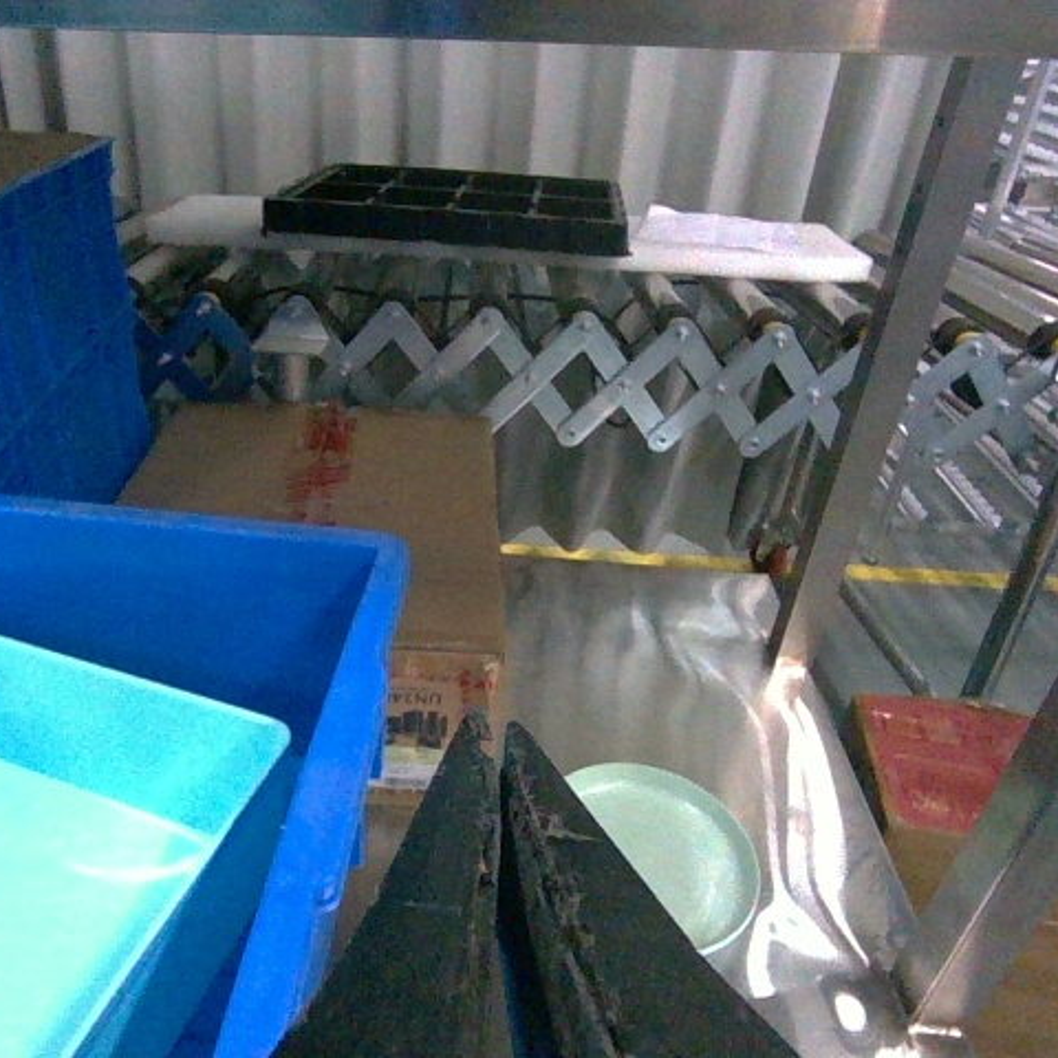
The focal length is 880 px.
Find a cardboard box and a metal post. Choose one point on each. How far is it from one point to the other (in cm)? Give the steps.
Cardboard box: at (408, 474), depth ≈ 93.0 cm
Metal post: at (977, 93), depth ≈ 65.5 cm
Difference across the image ≈ 50.1 cm
Depth difference = 93.0 − 65.5 = 27.5 cm
Distance = √(difference across the image² + depth difference²) = √(50.1² + 27.5²) = 57.2 cm
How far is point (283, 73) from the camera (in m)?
1.496
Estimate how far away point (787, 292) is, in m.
1.129
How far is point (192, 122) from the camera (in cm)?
154.6
